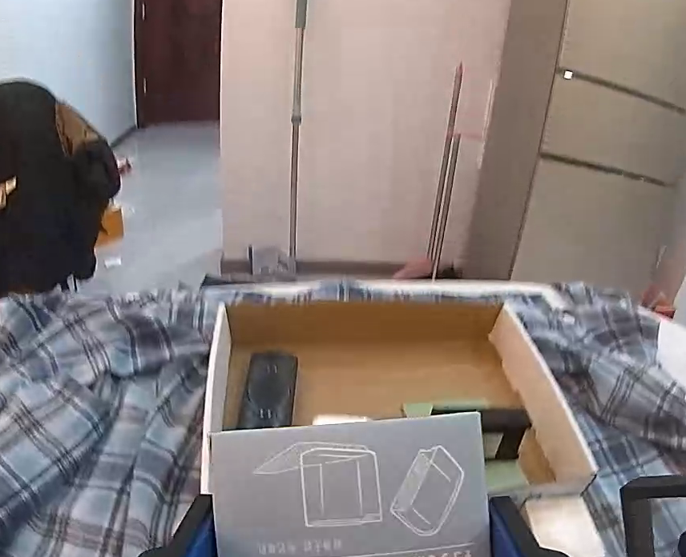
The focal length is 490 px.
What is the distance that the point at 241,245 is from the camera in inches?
74.35

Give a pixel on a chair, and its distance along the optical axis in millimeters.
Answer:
(10, 188), 1154 millimeters

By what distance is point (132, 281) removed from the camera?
1.906 m

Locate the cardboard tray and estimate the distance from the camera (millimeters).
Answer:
(546,396), 335 millimeters

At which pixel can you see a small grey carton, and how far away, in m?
(350, 516), 0.096 m

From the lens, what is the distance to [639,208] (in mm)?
1347

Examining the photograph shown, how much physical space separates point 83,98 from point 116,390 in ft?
11.151

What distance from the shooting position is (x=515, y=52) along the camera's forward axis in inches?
56.37

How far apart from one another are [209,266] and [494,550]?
80.00 inches

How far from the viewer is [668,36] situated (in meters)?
1.055

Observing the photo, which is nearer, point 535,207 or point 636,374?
point 636,374

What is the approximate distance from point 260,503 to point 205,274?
1.956 meters

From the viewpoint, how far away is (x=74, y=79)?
278.6 cm

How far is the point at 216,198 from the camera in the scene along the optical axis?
2.679 meters

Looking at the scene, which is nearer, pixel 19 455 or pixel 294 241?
pixel 19 455

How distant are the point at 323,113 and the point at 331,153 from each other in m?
0.151

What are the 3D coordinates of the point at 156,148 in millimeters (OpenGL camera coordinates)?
(-1421, 1056, -3552)

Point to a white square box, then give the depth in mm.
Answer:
(562, 528), 249 mm

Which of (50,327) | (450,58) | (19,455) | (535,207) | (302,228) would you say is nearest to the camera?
(19,455)

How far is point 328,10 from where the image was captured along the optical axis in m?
1.485

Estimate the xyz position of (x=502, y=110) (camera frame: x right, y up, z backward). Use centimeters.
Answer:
(53.1, 59.2, -155.9)
